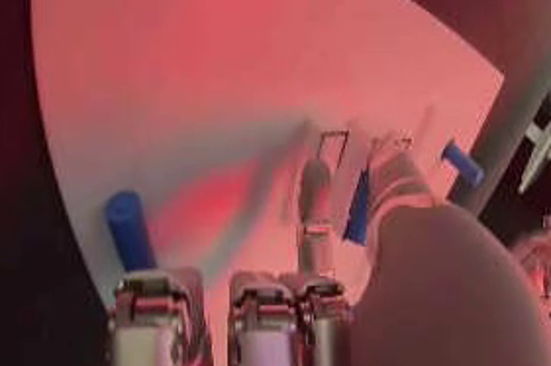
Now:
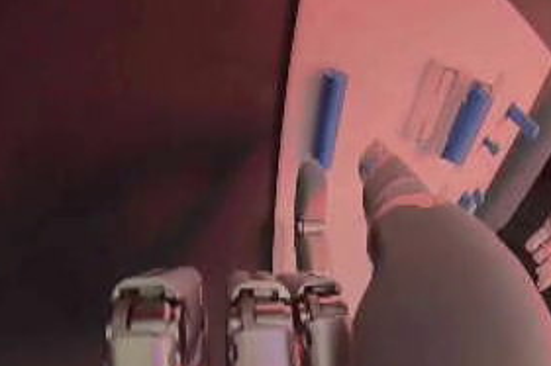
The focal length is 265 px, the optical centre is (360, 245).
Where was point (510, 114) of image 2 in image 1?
[447, 155]
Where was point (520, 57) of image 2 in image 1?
[457, 86]
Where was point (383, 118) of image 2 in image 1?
[241, 220]
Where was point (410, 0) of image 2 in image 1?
[244, 53]
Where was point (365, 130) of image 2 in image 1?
[217, 241]
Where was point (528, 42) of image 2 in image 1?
[468, 65]
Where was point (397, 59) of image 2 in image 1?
[240, 143]
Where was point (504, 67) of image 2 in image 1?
[435, 103]
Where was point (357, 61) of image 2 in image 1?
[171, 170]
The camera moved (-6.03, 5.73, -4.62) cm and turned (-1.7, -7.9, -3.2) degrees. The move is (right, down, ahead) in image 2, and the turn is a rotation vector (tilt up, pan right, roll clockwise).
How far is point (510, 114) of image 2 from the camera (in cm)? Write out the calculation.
In image 1: (447, 155)
Lens distortion: too large to triangulate
Depth by eye ~ 28.3 cm
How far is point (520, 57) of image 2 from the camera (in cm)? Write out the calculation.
In image 1: (457, 86)
Lens distortion: too large to triangulate
Depth by eye ~ 24.3 cm
